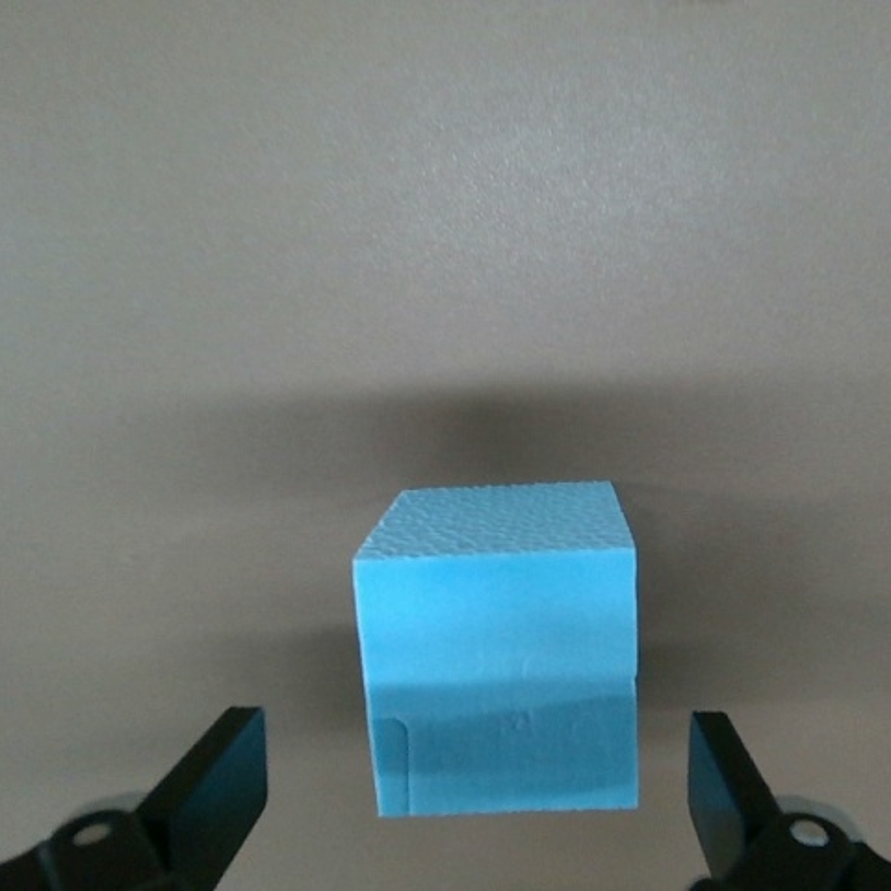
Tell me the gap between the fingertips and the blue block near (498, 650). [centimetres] 2.9
